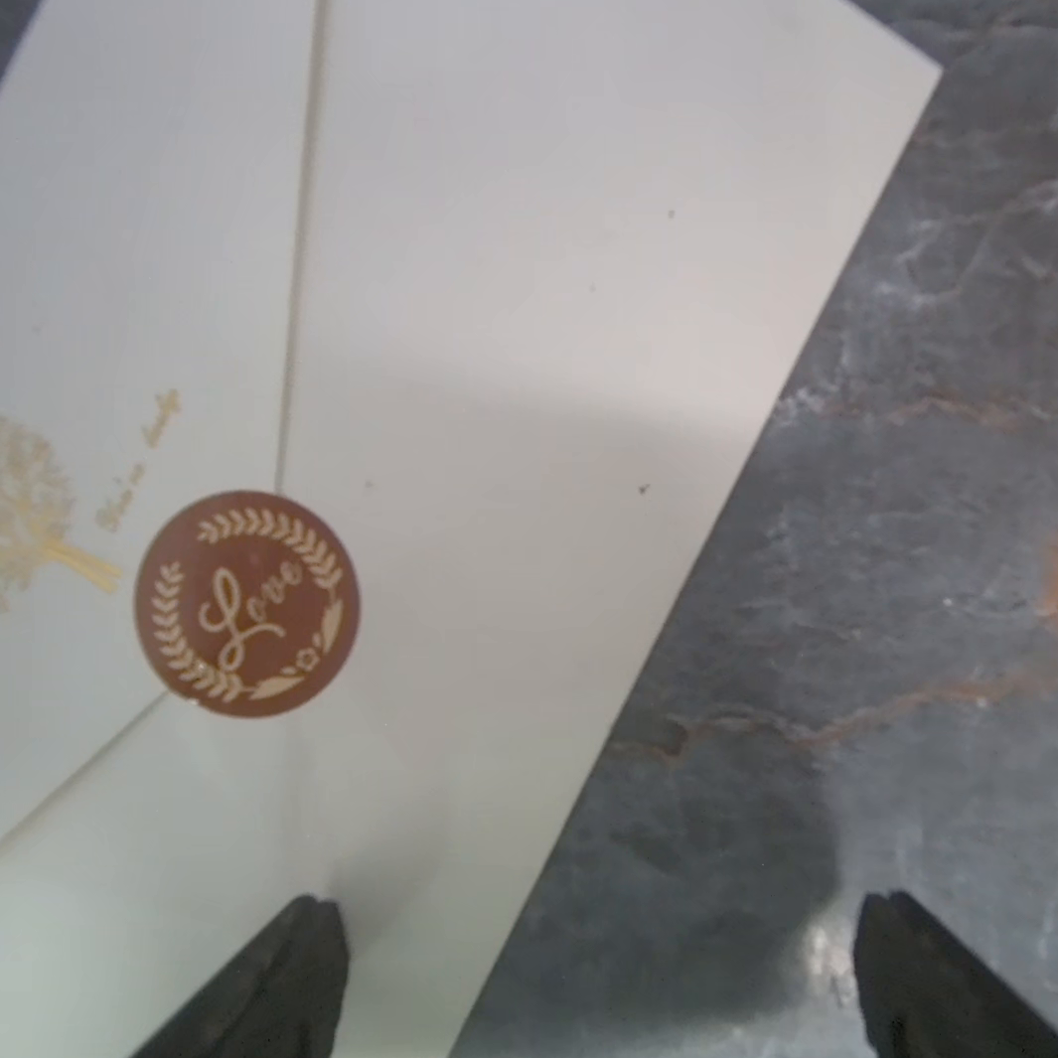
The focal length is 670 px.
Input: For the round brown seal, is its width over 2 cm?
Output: yes
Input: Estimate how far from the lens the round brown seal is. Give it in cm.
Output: 9.3
